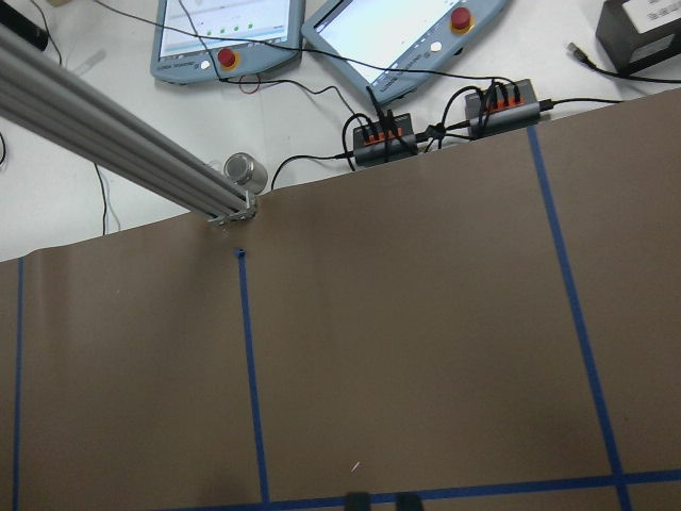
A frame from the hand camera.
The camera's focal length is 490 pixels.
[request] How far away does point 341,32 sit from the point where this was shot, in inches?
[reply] Around 29.4 inches.
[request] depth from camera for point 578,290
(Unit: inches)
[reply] Around 21.2 inches.
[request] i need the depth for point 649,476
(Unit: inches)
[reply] Around 19.0 inches.
